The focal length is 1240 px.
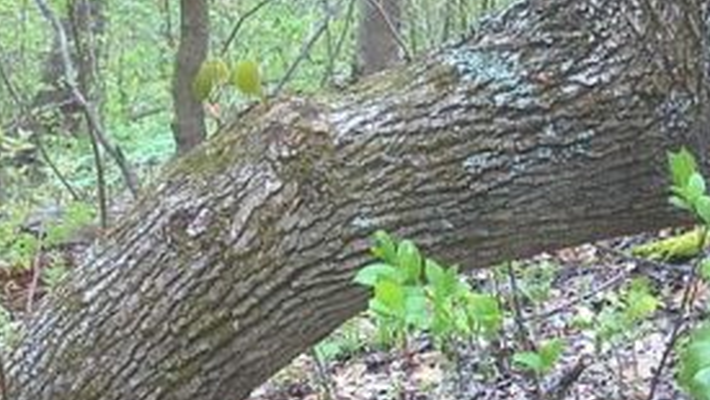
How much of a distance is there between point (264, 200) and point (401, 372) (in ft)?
4.78

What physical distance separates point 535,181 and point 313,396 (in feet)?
5.04

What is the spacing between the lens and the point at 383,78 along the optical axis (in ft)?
11.8

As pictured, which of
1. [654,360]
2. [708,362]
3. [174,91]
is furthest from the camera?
[174,91]

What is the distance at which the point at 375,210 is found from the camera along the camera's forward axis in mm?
3342

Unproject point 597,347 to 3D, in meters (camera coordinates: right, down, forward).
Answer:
(0.71, 0.43, 3.61)

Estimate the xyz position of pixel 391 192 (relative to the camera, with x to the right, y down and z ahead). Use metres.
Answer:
(0.10, -0.02, 3.36)

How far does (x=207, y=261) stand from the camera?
331 cm

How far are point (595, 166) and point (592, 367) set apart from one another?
802 mm

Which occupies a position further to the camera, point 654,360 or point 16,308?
point 16,308

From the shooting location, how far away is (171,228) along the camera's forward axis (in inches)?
133

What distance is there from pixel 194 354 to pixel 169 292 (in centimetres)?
18

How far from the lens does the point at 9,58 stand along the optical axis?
42.5ft

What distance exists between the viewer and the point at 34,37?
46.3ft

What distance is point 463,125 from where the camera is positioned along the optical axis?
11.3 feet

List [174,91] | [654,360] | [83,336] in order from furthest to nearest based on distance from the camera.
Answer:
[174,91], [654,360], [83,336]

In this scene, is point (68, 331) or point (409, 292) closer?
point (409, 292)

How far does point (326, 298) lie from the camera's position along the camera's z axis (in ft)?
11.0

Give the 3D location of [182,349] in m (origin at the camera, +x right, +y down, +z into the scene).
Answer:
(-0.46, 0.40, 3.31)

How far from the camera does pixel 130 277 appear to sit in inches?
133

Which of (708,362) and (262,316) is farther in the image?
(262,316)

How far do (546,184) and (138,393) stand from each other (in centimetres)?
125

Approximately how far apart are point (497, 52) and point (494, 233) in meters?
0.52
